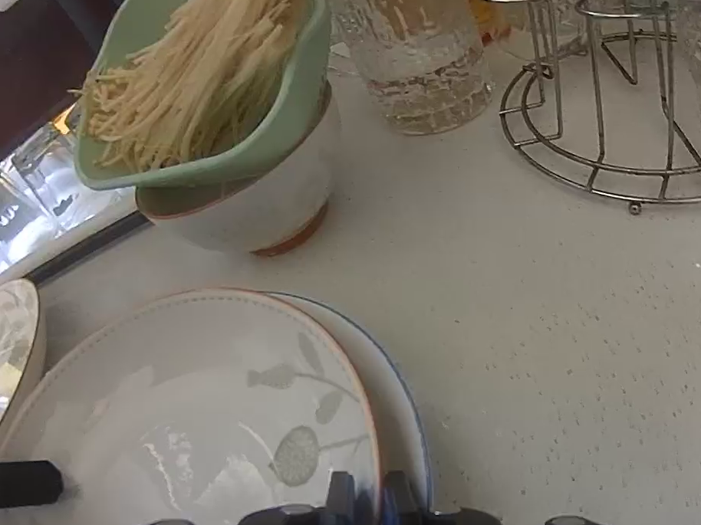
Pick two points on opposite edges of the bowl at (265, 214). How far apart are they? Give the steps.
Physical size ≈ 9.0 cm
Edge pixels: (180, 237), (339, 150)
Apparent size = √((339 - 180)² + (237 - 150)²) = 181 px
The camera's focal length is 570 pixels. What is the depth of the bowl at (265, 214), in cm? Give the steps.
Distance = focal length × physical size / apparent size = 570 × 9.0 / 181 = 28.3 cm
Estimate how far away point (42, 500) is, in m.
0.193
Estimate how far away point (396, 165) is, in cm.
31.3
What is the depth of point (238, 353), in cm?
20.5
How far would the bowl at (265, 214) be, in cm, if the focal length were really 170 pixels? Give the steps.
Distance = focal length × physical size / apparent size = 170 × 9.0 / 181 = 8.5 cm
